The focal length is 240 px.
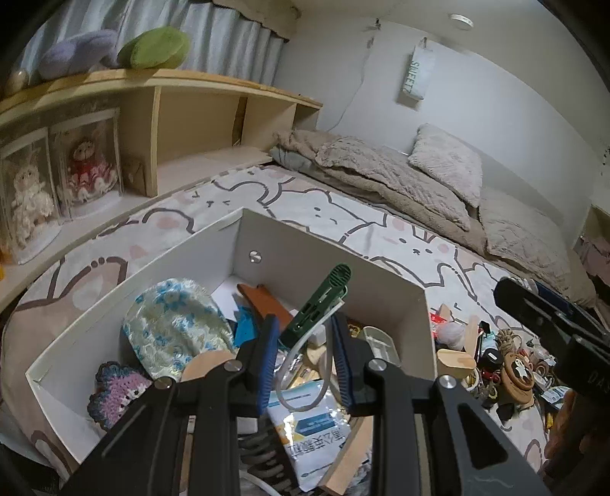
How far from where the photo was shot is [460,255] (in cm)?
64.9

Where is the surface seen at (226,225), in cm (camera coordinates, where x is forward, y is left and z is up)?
(26.9, 9.2, 4.3)

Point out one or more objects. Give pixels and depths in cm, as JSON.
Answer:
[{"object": "blue-and-white crocheted hat", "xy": [172, 324], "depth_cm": 17.5}, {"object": "dark green clip", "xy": [317, 305], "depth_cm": 11.5}]

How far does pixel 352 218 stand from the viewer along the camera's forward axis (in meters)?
0.668

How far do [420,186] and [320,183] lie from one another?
395mm

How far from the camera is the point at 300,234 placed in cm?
29.0

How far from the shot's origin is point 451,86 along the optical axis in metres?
0.765

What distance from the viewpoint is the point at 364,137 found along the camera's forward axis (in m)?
1.116

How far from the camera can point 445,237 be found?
770 mm

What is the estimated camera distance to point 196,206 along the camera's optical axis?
0.478 m

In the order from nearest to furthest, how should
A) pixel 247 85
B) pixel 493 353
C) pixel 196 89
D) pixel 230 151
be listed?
pixel 493 353 → pixel 196 89 → pixel 247 85 → pixel 230 151

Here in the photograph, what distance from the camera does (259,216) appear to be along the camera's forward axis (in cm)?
29.5

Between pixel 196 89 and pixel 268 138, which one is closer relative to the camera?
pixel 196 89

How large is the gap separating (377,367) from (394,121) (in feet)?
4.259

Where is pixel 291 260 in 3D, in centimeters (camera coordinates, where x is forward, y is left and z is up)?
(31.1, 1.5, 0.2)

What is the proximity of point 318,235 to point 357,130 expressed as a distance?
2.957ft

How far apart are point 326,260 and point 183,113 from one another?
2.481 feet

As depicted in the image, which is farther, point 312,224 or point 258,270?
point 312,224
